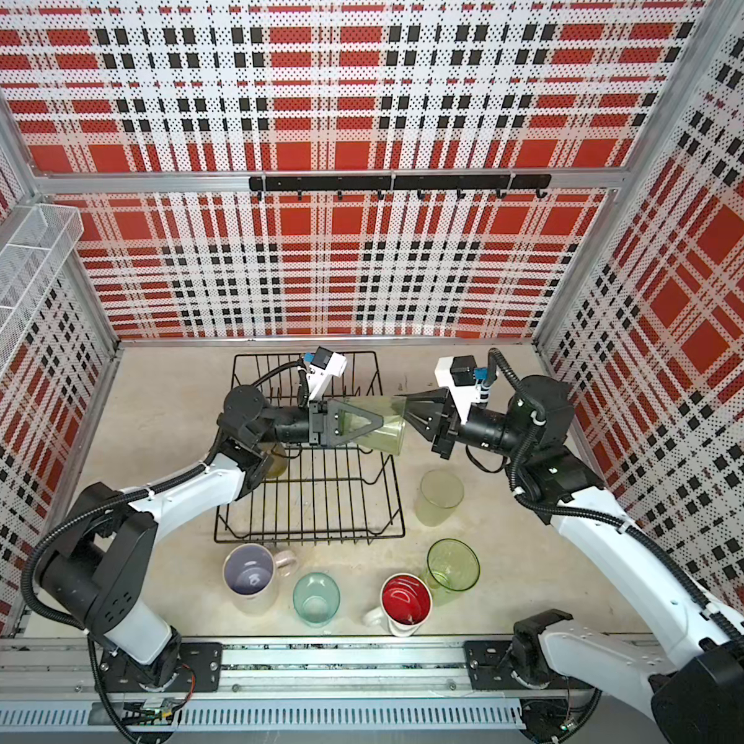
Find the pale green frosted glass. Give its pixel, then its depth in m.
(434, 505), 0.829 m
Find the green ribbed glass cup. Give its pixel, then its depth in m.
(394, 410), 0.682 m
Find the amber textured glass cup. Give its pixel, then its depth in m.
(277, 467), 0.941 m
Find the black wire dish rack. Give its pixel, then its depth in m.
(349, 492), 0.929 m
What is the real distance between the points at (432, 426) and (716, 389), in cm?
49.8
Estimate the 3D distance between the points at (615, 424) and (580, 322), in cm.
27.1
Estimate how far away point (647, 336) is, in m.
0.893
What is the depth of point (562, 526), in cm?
53.6
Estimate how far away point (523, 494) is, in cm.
56.0
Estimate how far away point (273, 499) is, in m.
0.923
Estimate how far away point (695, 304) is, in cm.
78.0
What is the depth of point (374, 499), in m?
0.943
